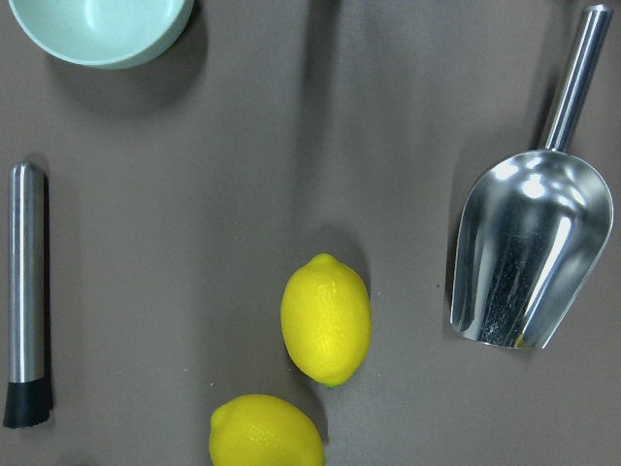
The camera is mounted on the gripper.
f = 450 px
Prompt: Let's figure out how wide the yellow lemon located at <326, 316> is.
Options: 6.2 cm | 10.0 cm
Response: 6.2 cm

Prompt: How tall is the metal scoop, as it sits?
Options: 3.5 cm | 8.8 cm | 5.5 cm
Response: 5.5 cm

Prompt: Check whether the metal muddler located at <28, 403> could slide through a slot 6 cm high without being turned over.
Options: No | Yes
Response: Yes

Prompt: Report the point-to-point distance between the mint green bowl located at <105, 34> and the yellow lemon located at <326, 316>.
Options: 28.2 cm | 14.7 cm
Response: 28.2 cm

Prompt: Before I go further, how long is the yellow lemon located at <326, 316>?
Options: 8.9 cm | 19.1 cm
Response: 8.9 cm

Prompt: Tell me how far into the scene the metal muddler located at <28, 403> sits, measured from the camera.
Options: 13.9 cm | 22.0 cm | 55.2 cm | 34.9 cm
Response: 34.9 cm

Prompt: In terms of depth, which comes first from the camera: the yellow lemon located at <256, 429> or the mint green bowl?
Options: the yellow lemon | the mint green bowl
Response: the yellow lemon

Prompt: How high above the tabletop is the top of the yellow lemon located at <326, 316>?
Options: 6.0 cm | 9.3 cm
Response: 6.0 cm

